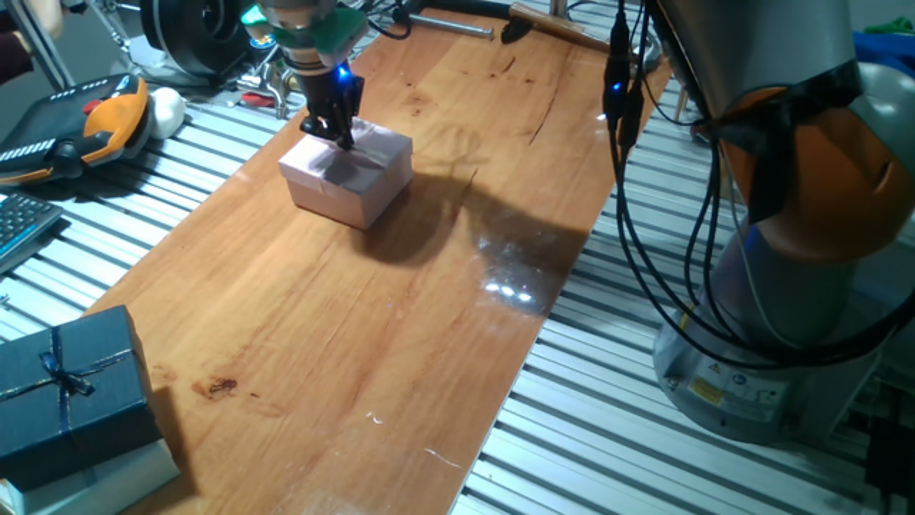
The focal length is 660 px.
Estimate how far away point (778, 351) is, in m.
0.669
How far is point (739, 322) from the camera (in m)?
0.675
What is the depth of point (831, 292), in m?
0.649
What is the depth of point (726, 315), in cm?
68.5
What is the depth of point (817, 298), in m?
0.650
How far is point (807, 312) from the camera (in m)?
0.650
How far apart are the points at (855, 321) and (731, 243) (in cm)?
14.2
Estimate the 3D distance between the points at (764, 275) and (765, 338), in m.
0.064
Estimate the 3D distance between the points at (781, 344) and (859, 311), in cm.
8.8
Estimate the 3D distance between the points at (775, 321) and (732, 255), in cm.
7.9
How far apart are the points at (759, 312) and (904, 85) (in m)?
0.241
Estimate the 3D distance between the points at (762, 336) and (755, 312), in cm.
2.6
